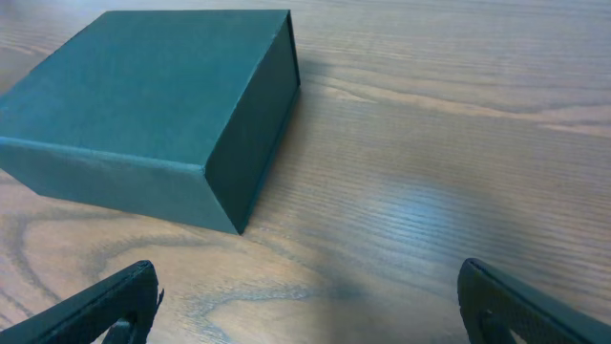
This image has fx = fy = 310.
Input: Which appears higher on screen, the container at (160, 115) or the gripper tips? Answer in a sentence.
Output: In the image, the container at (160, 115) appears higher than the gripper tips.
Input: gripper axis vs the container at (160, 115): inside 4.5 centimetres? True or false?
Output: False
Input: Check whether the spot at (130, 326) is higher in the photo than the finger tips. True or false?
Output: False.
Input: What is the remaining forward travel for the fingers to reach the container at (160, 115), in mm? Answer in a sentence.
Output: The container at (160, 115) lies ahead of the gripper tips, along the gripper axis, by 127 millimetres.
